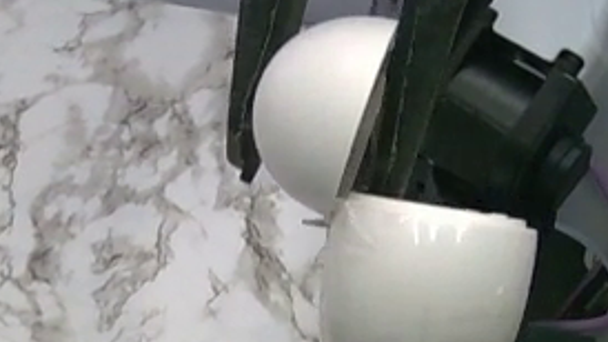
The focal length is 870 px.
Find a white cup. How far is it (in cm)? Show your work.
Pixel: (422, 280)
Edges: (319, 300), (517, 332)
Size in pixels = sqrt((517 - 319)^2 + (332 - 300)^2) = 201 px
Physical size ≈ 2.2 cm
Depth = focal length * physical size / size in pixels = 870 * 2.2 / 201 = 9.5 cm
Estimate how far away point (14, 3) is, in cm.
63.9
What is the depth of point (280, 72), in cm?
10.1
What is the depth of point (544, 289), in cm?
52.8
